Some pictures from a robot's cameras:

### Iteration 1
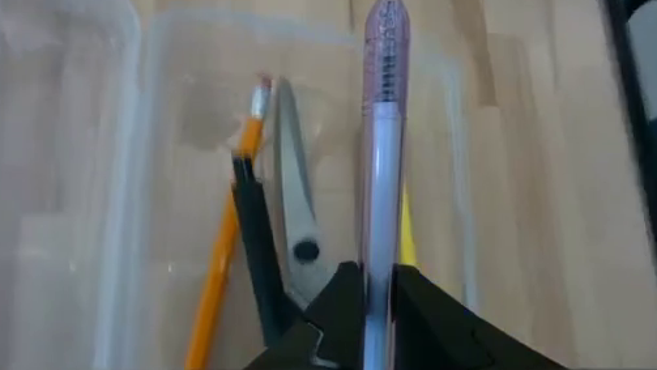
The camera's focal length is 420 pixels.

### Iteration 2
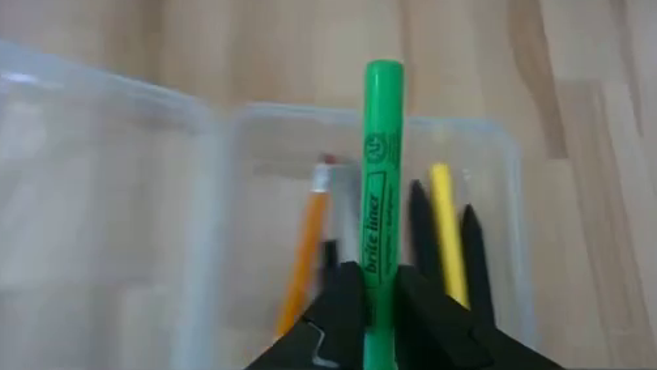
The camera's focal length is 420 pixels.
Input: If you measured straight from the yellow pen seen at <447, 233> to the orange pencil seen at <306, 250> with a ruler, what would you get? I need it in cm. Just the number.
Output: 7.2
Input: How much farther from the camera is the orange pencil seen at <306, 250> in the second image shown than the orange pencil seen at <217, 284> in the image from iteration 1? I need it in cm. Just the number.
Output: 3.7
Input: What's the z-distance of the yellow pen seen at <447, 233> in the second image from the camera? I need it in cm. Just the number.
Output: 21.3
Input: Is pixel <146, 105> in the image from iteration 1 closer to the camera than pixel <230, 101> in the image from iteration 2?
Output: yes
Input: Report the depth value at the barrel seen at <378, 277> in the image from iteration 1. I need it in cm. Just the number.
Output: 9.5
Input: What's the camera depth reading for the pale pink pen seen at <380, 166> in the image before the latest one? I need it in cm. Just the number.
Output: 10.2
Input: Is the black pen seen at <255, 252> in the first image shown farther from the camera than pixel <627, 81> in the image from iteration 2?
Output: no
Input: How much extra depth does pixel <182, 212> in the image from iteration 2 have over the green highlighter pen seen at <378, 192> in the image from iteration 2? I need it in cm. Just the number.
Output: 12.1
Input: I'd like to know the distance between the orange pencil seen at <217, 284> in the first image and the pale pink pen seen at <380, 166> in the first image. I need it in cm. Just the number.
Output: 10.0
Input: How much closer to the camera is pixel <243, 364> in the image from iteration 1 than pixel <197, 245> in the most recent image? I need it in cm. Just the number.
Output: 3.8
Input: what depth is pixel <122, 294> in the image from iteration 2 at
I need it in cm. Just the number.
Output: 19.7
